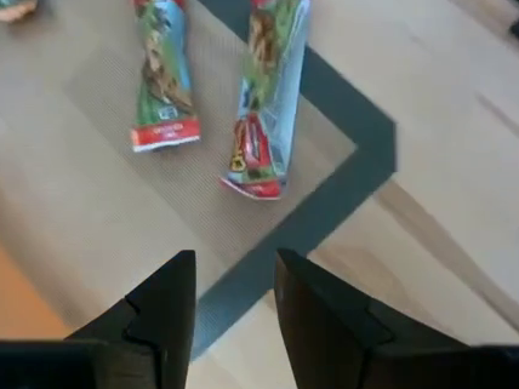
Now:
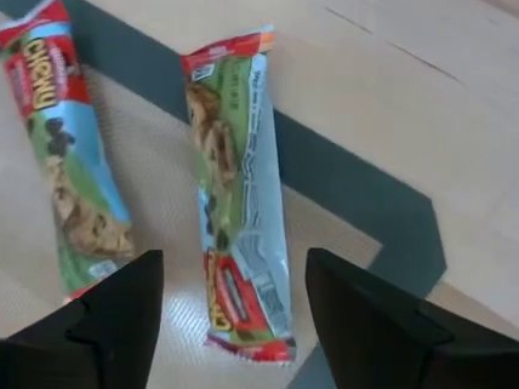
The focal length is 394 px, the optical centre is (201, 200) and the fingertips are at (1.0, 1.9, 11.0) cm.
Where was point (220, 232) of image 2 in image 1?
[254, 99]
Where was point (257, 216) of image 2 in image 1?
[280, 98]
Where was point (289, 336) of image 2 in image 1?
[283, 176]
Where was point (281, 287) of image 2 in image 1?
[285, 148]
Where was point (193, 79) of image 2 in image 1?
[258, 7]
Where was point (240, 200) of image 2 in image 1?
[273, 84]
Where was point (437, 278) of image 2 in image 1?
[388, 176]
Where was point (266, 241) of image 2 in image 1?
[280, 125]
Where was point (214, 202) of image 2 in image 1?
[253, 86]
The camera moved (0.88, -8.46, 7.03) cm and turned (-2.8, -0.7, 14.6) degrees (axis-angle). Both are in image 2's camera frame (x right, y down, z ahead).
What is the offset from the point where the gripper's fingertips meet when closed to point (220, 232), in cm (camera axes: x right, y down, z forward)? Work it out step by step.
In image 1: (254, 99)
Lens distortion: small
Corrected for the turn = (254, 99) rotated by (2.8, 0.7, -14.6) degrees = (230, 67)
Shift in y = 67 - 232 = -165 px
Pixels from centre = 67 - 200 = -133 px
Depth = (focal length * move down - pixels from centre * move ahead) / shift = (394 * (-8.46) - (-133) * 7.03) / (-165) = (-3333.24 - (-934.99)) / (-165) = -2398.25 / (-165) = 14.5 cm
Right of the camera = (x - centre x) * depth / focal length = (220 - 201) * 14.5 / 394 = 0.7 cm
Down from the camera = (y - centre y) * depth / focal length = (232 - 200) * 14.5 / 394 = 1.2 cm
From the fingertips = (right, down, depth) - fingertips = (0.7, 1.2, 14.5) - (1.0, 1.9, 11.0) = (-0.3, -0.7, 3.5) cm
Would closing now pinch that exact spot? no
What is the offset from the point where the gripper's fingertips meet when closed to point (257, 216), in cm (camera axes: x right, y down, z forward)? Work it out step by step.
In image 1: (280, 98)
Lens distortion: small
Corrected for the turn = (280, 98) rotated by (2.8, 0.7, -14.6) degrees = (255, 59)
Shift in y = 59 - 216 = -157 px
Pixels from centre = 59 - 200 = -141 px
Depth = (focal length * move down - pixels from centre * move ahead) / shift = (394 * (-8.46) - (-141) * 7.03) / (-157) = (-3333.24 - (-991.23)) / (-157) = -2342.01 / (-157) = 14.9 cm
Right of the camera = (x - centre x) * depth / focal length = (257 - 201) * 14.9 / 394 = 2.1 cm
Down from the camera = (y - centre y) * depth / focal length = (216 - 200) * 14.9 / 394 = 0.6 cm
From the fingertips = (right, down, depth) - fingertips = (2.1, 0.6, 14.9) - (1.0, 1.9, 11.0) = (1.1, -1.3, 3.9) cm
Would closing now pinch that exact spot? no
